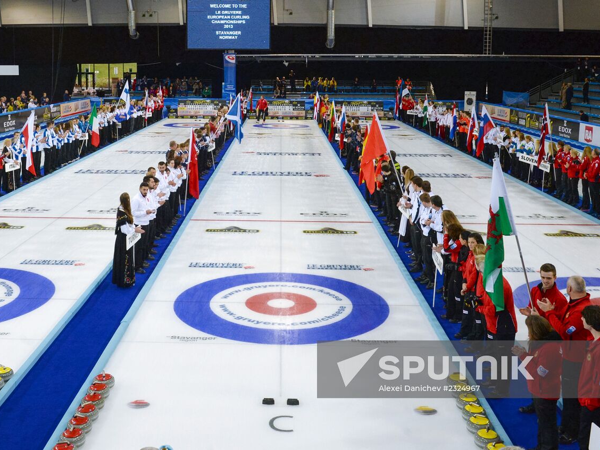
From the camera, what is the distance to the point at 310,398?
7823mm

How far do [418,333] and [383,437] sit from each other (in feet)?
9.83

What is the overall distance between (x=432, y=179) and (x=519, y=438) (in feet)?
53.1

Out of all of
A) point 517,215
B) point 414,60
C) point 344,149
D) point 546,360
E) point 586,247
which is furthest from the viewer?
point 414,60

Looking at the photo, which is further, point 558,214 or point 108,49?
point 108,49

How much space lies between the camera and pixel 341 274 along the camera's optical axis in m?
12.7

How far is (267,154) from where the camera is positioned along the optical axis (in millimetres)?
28327

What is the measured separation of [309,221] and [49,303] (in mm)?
7577

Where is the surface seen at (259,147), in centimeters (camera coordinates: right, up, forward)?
(-180, 346, 3051)

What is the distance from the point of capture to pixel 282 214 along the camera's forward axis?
57.5ft

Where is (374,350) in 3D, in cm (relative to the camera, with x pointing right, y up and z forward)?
(100, -167, 914)

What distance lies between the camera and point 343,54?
46328 millimetres

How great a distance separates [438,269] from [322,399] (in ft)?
12.0

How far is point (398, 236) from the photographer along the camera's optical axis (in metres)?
15.2

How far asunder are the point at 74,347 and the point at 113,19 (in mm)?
42484

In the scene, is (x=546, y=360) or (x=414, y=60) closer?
(x=546, y=360)

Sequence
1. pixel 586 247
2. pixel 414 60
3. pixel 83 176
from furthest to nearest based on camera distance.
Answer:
pixel 414 60 → pixel 83 176 → pixel 586 247

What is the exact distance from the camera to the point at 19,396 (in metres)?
7.80

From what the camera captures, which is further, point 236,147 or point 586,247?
point 236,147

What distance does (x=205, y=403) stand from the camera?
25.0 feet

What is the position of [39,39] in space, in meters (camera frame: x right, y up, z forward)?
(-17.96, 12.82, 46.85)

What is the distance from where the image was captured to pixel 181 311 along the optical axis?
10522 millimetres

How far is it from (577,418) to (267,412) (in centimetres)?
320
